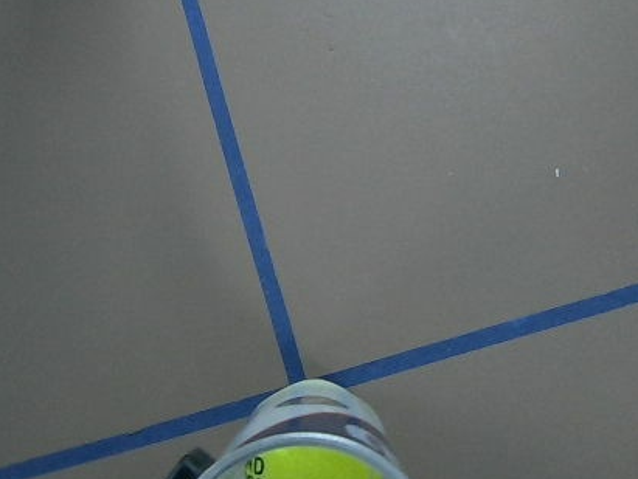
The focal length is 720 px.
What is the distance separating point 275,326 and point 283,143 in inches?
4.20

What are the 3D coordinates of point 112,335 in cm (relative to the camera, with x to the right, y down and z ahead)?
(-11.8, 5.5, 41.1)

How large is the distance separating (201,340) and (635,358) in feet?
0.787

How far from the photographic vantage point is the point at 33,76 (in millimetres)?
433

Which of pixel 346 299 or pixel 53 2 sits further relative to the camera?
pixel 53 2

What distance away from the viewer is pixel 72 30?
17.13 inches

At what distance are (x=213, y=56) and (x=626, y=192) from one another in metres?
0.253

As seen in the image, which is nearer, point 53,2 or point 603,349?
point 603,349

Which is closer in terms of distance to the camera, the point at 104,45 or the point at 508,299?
the point at 508,299

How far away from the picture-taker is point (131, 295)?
413mm

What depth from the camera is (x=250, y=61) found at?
1.401 ft

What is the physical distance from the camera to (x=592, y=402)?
0.394 metres

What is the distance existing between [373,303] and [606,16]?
218 millimetres

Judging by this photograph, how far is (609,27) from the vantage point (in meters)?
0.419

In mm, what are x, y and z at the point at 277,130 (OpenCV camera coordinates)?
(-25, -64, 421)

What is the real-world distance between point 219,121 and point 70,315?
0.142 metres

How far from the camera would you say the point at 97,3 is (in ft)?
1.432

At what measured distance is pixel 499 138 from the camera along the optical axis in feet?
1.358

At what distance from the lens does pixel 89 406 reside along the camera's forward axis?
40.7cm

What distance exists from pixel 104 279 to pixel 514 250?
0.235 m

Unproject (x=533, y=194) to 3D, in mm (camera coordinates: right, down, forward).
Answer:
(122, -26, 409)
